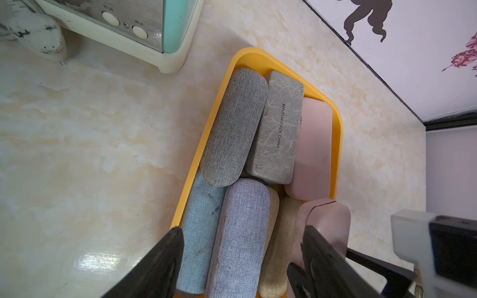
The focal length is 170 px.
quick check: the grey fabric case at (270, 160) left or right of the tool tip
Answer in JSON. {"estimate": "right"}
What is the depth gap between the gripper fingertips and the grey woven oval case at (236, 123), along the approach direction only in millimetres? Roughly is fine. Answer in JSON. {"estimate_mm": 140}
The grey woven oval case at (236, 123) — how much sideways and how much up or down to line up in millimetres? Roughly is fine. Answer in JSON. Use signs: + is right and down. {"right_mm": -4, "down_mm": -13}
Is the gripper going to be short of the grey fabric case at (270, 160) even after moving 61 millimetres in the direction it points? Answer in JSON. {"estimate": true}
